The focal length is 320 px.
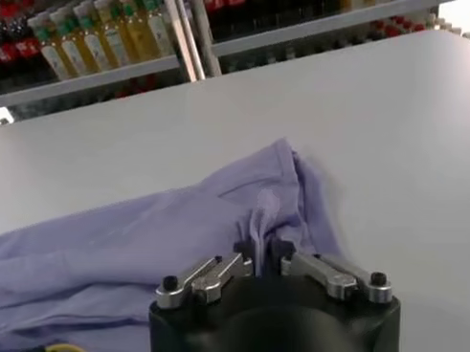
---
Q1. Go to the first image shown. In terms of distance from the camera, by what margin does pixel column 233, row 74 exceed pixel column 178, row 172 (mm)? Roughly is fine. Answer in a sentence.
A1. Measured from the camera, pixel column 233, row 74 sits behind pixel column 178, row 172 by 196 millimetres.

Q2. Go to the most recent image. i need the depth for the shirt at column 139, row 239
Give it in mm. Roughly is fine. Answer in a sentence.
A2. From where the picture was taken, the shirt at column 139, row 239 is about 270 millimetres away.

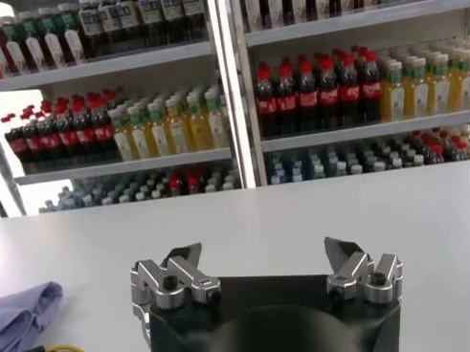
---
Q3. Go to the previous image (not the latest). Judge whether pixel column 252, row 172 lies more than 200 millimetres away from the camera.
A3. Yes.

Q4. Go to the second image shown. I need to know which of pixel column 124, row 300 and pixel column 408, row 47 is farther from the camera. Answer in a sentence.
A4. Between pixel column 408, row 47 and pixel column 124, row 300, the one that lies farther from the camera is pixel column 408, row 47.

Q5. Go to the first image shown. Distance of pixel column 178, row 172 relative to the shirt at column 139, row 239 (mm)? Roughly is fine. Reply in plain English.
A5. Straight-line distance, the shirt at column 139, row 239 to pixel column 178, row 172: 99 millimetres.

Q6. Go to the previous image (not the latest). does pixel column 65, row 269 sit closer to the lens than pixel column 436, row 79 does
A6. Yes.

